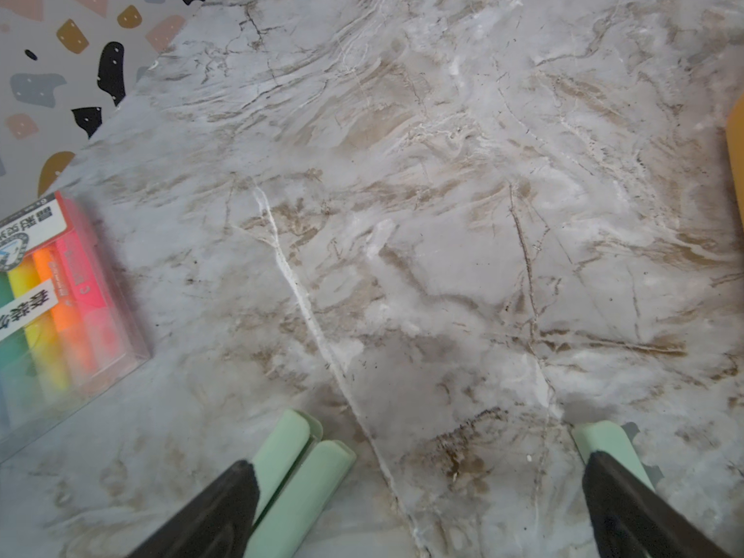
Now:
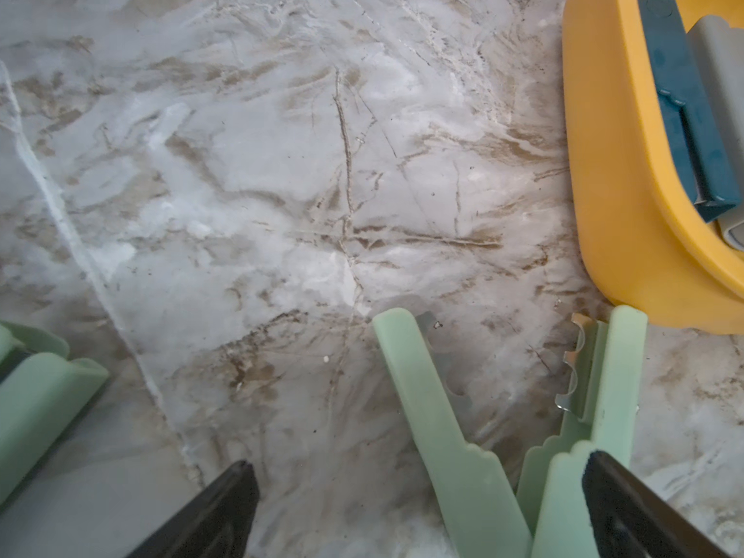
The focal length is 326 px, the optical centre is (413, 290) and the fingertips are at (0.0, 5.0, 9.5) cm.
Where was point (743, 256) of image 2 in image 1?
out of view
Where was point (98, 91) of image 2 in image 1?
[328, 212]
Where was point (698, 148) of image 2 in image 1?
out of view
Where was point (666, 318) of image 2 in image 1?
out of view
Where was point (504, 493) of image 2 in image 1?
out of view
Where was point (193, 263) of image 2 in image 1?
[409, 359]
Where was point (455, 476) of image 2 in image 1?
out of view
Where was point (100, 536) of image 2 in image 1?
out of view
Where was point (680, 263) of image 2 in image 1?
out of view
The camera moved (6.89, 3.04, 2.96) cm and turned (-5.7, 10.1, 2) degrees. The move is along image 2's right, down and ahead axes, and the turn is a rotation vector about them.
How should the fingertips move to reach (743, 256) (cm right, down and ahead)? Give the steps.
In image 1: out of view, so can't triangulate
Depth by eye: about 18.0 cm
Right of the camera = (x - centre x) * depth / focal length = (743 - 413) * 18.0 / 326 = 18.2 cm
Down from the camera = (y - centre y) * depth / focal length = (256 - 290) * 18.0 / 326 = -1.9 cm
From the fingertips = (right, down, depth) - fingertips = (18.2, -1.9, 18.0) - (0.0, 5.0, 9.5) = (18.2, -6.9, 8.5) cm
If I closed now, would that point be between the fingertips? no
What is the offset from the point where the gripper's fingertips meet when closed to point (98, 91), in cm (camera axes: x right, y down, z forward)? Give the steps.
In image 1: (328, 212)
Lens distortion: small
Corrected for the turn = (328, 212) rotated by (5.7, -10.1, -2) degrees = (256, 175)
Parallax in x = 256 - 98 = 158 px
Pixels from centre = 256 - 413 = -157 px
Depth = (focal length * move right - pixels from centre * move ahead) / parallax = (326 * 6.89 - (-157) * 2.96) / 158 = (2246.14 - (-464.72)) / 158 = 2710.86 / 158 = 17.2 cm
Right of the camera: about -16.6 cm
Down from the camera: about -9.9 cm
From the fingertips = (right, down, depth) - fingertips = (-16.6, -9.9, 17.2) - (0.0, 5.0, 9.5) = (-16.6, -14.9, 7.7) cm
If I closed now, would that point be between the fingertips? no
